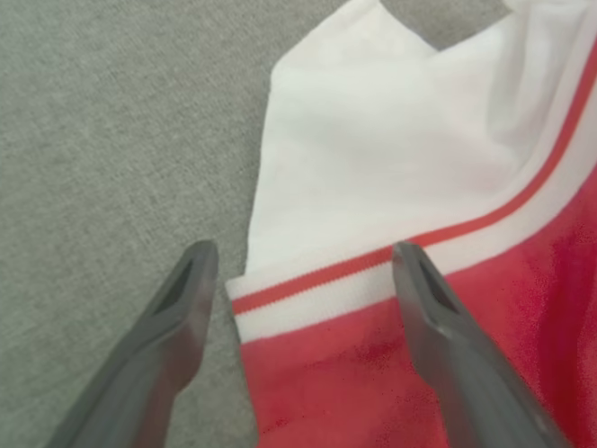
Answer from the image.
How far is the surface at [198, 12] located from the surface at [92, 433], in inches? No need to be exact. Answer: It comes to 6 in.
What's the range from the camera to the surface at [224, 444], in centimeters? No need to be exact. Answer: Approximately 10 cm.
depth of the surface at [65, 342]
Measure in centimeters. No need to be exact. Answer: The surface at [65, 342] sits about 10 cm away.
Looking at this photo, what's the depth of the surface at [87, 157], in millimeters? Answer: About 126 mm.
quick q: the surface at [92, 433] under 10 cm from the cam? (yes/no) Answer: yes
